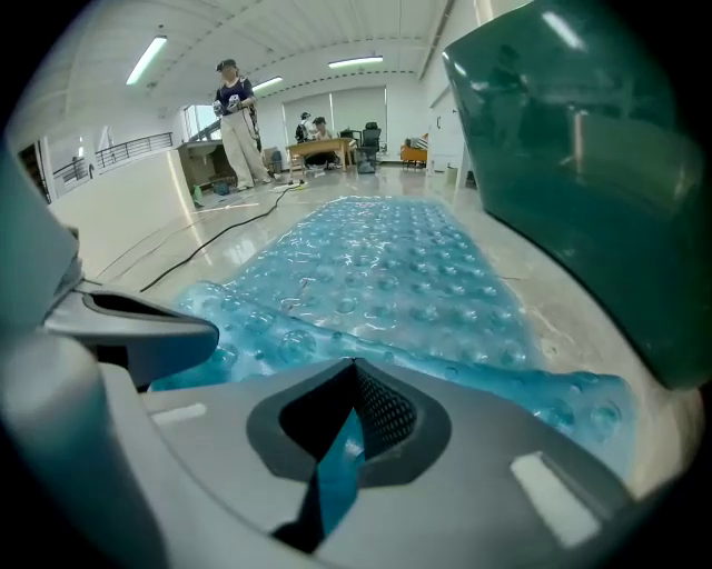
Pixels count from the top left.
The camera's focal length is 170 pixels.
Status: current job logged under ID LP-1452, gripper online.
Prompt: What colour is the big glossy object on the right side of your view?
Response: It is dark green.

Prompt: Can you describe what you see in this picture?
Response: My gripper is holding the edge of a bumpy blue translucent mat stretched over a pale surface, with a glossy object to the right and people and furniture in a bright room behind.

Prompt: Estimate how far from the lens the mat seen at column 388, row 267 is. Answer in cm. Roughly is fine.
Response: 24 centimeters

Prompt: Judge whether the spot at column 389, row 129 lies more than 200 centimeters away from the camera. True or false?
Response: true

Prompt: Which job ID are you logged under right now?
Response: LP-1452

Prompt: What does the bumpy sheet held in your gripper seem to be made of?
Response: Soft translucent plastic or rubber

